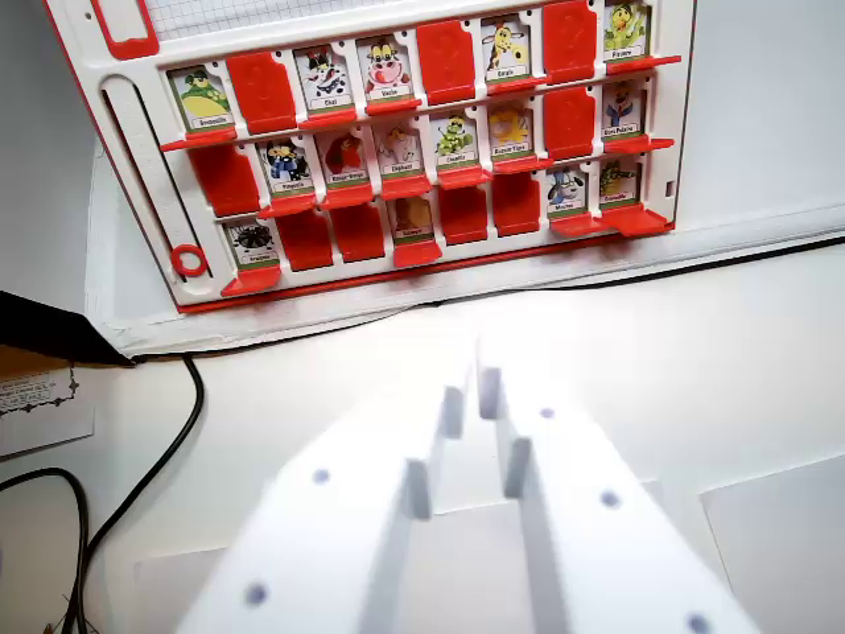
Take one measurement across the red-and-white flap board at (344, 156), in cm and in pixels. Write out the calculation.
Actual span ≈ 31.4 cm
Edges: (108, 156), (681, 156)
Apparent span = 681 − 108 = 573 px
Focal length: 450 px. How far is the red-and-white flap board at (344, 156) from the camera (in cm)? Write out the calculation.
Distance from the camera = focal length × actual span ÷ apparent span = 450 × 31.4 ÷ 573 = 24.7 cm
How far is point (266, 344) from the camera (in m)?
0.293
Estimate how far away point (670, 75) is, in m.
0.244
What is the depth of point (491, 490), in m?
0.261
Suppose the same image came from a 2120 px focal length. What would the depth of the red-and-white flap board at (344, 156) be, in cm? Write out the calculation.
Distance from the camera = focal length × actual span ÷ apparent span = 2120 × 31.4 ÷ 573 = 116.2 cm
